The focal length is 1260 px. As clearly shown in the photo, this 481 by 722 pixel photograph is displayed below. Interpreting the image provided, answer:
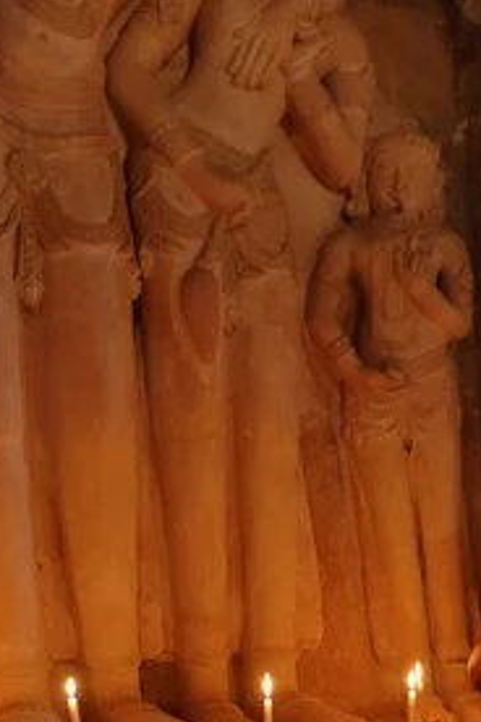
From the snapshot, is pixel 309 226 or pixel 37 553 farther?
pixel 309 226

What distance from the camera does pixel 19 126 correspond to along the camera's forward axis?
387 cm

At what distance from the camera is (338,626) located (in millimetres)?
4391

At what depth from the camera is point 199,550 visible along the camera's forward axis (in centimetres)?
399

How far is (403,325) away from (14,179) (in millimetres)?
1457

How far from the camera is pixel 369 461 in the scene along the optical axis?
4399mm

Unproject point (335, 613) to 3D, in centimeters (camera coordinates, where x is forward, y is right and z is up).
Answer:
(440, 33, -88)

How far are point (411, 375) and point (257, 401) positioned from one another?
0.61 meters

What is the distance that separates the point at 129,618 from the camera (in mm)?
3846

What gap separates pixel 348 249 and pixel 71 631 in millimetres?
1638

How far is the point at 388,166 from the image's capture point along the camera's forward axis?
464cm

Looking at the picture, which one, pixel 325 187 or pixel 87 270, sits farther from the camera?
pixel 325 187

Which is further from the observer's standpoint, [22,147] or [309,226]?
[309,226]

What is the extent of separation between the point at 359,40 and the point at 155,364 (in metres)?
1.48

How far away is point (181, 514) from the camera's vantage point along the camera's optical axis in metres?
4.02

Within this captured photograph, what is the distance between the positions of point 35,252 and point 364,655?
1.78 meters

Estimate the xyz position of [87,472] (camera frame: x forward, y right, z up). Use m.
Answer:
(3.87, -0.46, -0.34)

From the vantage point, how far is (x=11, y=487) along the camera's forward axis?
3723mm

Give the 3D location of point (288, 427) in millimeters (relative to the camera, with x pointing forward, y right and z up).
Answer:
(4221, 163, -222)

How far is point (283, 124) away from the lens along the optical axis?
181 inches

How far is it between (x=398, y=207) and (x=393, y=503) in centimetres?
109
